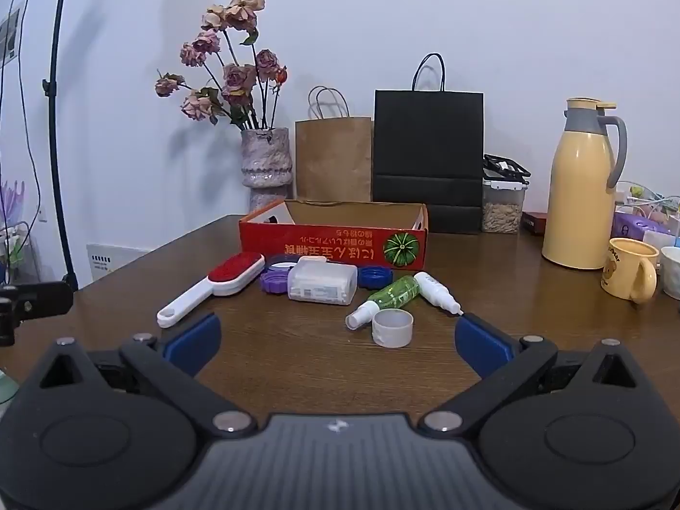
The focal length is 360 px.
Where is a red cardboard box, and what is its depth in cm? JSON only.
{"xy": [361, 233], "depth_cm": 58.6}
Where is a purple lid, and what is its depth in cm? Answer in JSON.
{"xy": [272, 279], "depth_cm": 50.2}
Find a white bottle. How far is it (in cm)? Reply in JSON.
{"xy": [433, 290], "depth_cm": 45.8}
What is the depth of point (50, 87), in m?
0.70
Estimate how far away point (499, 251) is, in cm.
67.1
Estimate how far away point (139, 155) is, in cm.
108.5
